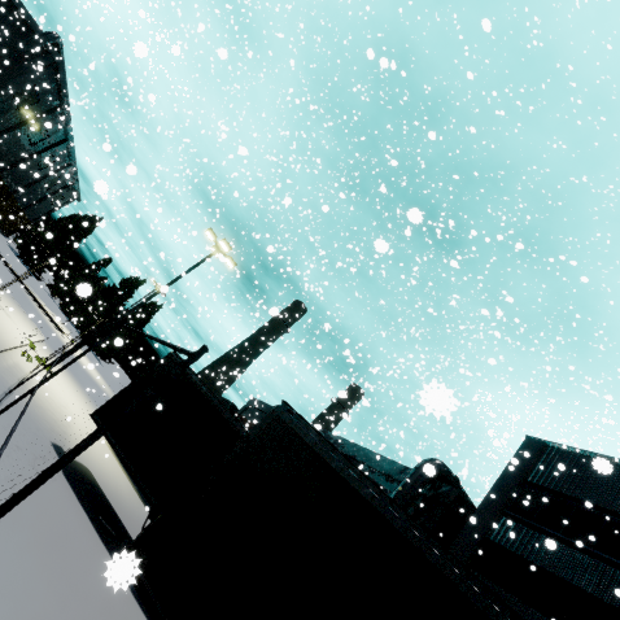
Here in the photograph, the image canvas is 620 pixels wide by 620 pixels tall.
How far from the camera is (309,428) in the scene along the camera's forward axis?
6.09 metres

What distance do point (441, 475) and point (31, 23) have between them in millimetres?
52792

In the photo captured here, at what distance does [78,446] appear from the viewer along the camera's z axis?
2321 millimetres

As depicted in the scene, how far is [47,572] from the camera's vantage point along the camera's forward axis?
6.52m

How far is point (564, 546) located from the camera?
17255 mm

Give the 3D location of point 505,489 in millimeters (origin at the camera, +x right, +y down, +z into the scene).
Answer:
(8795, 8102, 20393)

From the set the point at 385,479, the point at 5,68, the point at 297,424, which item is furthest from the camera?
the point at 5,68

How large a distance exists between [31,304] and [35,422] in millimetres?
26764

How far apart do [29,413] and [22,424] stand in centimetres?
131

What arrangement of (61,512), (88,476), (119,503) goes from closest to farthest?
(61,512) → (88,476) → (119,503)

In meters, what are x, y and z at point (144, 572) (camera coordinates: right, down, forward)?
(-2.03, 3.15, 5.12)

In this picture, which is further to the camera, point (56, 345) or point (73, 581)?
point (56, 345)

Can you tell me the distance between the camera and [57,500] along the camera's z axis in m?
8.96

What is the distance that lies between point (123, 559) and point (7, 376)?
11.9 metres

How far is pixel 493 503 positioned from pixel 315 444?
17.7 m

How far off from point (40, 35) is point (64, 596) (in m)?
49.1

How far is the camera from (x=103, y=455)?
54.2ft

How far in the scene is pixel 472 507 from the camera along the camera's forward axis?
23.8 m

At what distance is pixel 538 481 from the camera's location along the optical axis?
20.0 meters

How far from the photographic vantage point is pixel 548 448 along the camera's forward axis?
2124cm

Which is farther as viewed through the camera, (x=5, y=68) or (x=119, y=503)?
(x=5, y=68)

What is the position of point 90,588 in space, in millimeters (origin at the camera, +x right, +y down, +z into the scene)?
(-3995, 4970, 7562)

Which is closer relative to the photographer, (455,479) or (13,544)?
(13,544)
